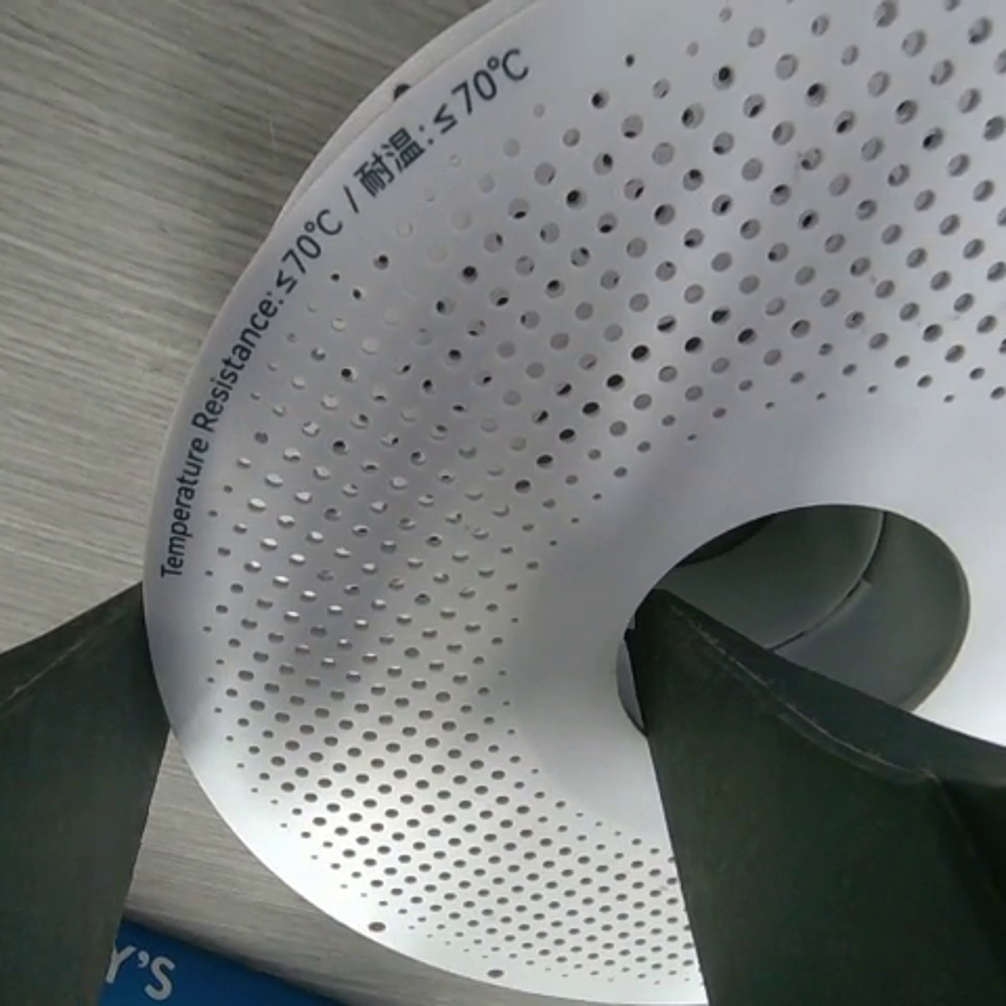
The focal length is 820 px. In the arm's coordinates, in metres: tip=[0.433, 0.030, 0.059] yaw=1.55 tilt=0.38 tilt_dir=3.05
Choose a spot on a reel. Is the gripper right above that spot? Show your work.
Reel: pixel (480, 420)
Spot straight below the gripper: (404, 601)
Gap right in the picture ≈ 0.009 m
Gap up in the picture ≈ 0.046 m
Picture right, in the arm's axes = (cos(yaw), sin(yaw)) = (cos(1.55), sin(1.55)) = (0.021, 1.000)
Picture up, in the arm's axes = (-sin(yaw), cos(yaw)) = (-1.000, 0.021)
Move = gap right × picture right + gap up × picture up = 0.009 × (0.021, 1.000) + 0.046 × (-1.000, 0.021) = (-0.046, 0.010) m
Target = tip + move = (0.433, 0.030) + (-0.046, 0.010) = (0.387, 0.040) m
Distance to move = √((-0.046)² + 0.010²) = 0.047 m
Lined up (within 0.02 m)? 0.047 ≥ 0.02, so no
